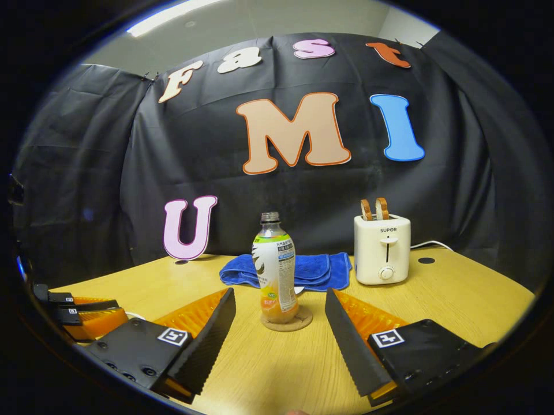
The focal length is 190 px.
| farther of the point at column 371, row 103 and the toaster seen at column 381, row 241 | point at column 371, row 103 |
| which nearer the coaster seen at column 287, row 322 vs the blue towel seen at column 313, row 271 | coaster |
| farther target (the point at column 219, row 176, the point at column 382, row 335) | point at column 219, row 176 |
